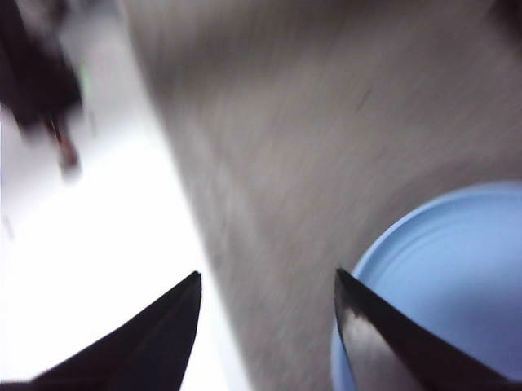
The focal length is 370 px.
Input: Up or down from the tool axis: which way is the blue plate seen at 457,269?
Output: In the gripper frame, pointing straight at the blue plate seen at 457,269 requires the gripper to move down.
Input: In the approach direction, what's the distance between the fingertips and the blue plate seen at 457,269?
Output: Counting only the direction the gripper points, the blue plate seen at 457,269 is ahead of the jaw tips by 8.9 centimetres.
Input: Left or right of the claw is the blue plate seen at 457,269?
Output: The blue plate seen at 457,269 lies to the gripper's right.
